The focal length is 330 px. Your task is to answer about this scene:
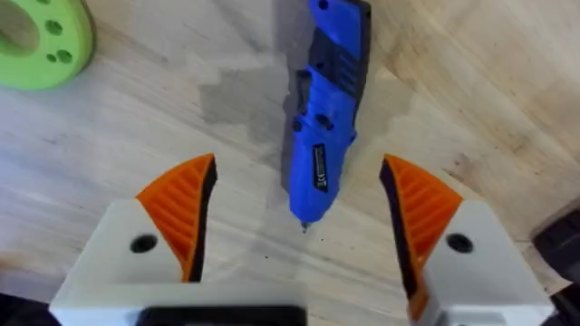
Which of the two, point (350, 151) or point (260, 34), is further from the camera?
point (350, 151)

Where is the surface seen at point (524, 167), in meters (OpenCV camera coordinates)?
(0.257, 0.010, 0.370)

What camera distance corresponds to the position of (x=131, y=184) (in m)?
0.322

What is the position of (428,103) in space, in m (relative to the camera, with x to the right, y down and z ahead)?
(0.125, -0.051, 0.310)

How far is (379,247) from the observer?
41.9 cm

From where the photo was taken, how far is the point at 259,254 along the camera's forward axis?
40.1cm

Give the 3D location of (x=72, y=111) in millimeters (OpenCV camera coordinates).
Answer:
(-184, -39, 275)

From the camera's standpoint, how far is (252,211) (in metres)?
0.360

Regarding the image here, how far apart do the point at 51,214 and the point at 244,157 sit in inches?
7.99

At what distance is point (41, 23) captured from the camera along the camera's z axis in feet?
0.713

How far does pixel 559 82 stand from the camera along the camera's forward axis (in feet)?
1.031

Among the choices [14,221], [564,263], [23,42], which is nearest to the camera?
[23,42]

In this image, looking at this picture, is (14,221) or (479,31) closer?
(479,31)

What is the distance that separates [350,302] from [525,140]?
309 millimetres

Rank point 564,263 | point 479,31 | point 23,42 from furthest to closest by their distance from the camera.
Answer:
point 564,263, point 479,31, point 23,42

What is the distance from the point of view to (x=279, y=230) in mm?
381

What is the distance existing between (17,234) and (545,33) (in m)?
0.536

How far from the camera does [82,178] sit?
31.2cm

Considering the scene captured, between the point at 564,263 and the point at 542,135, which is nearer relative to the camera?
the point at 542,135

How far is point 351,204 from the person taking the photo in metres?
0.371

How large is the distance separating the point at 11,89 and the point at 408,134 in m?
0.342

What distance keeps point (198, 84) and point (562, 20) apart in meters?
0.312

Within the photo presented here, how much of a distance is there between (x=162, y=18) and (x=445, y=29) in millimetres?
223
